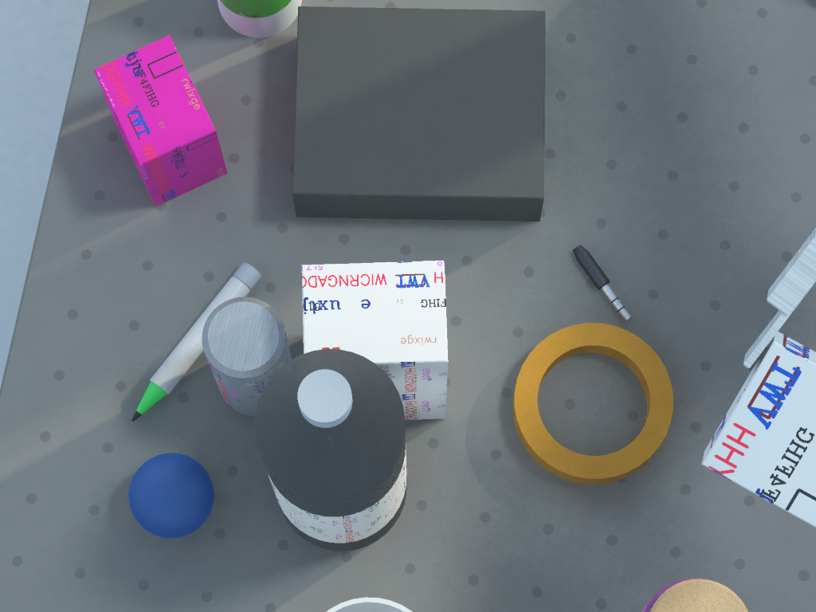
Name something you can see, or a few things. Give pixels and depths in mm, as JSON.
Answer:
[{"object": "can", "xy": [245, 350], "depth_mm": 1515}]

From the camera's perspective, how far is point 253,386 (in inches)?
60.61

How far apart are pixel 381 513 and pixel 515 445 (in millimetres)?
148

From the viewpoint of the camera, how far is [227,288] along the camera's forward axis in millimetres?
1647

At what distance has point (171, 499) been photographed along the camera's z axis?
1.572m

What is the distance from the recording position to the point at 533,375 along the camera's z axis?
1623mm

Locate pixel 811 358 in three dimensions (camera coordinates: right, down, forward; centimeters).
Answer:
(21.7, 2.8, 129.2)

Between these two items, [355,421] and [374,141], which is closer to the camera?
[355,421]

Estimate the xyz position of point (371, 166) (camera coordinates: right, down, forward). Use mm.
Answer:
(-24, -94, 1621)

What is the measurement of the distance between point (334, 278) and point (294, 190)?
6.25 inches

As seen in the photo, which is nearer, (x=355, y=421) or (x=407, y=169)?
(x=355, y=421)

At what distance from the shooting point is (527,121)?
64.11 inches

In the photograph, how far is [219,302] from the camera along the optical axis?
1.644 meters

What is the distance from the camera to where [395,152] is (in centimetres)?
162.4

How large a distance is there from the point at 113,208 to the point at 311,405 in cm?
40.1

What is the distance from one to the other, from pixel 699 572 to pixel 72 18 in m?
1.111

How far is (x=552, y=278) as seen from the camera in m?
1.663
